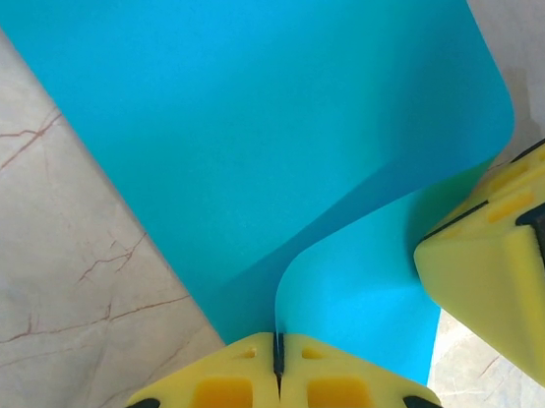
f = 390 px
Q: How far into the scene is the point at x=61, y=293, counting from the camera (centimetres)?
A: 7.8 cm
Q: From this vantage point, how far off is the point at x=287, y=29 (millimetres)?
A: 86 mm
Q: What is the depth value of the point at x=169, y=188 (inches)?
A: 3.2 in
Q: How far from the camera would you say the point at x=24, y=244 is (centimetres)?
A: 7.5 cm
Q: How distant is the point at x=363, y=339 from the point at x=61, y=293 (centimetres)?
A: 7.3 cm
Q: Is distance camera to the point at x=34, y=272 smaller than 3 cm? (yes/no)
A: no
